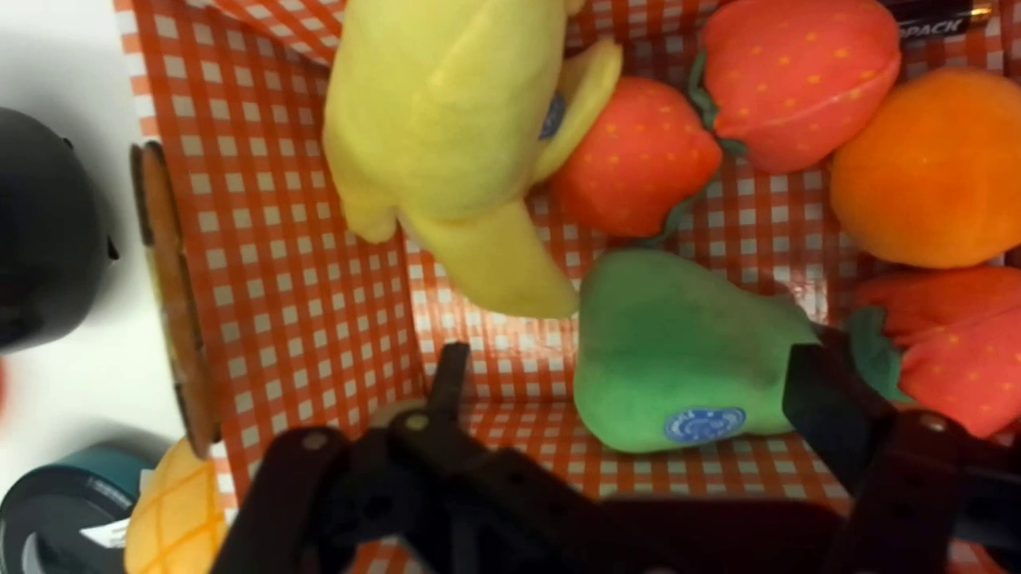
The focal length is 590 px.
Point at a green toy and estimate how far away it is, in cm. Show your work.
Location: (689, 340)
Edges: (690, 446), (703, 268)
Span in pixels = √((703 − 690)² + (446 − 268)²) = 178 px
True span ≈ 5.6 cm
Distance from the camera = focal length × true span ÷ span in pixels = 590 × 5.6 ÷ 178 = 18.6 cm
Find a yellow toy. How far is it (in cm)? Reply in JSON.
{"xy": [451, 70], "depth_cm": 12.2}
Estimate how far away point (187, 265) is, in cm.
15.8
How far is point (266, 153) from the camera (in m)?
0.182
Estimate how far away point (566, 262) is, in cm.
22.9
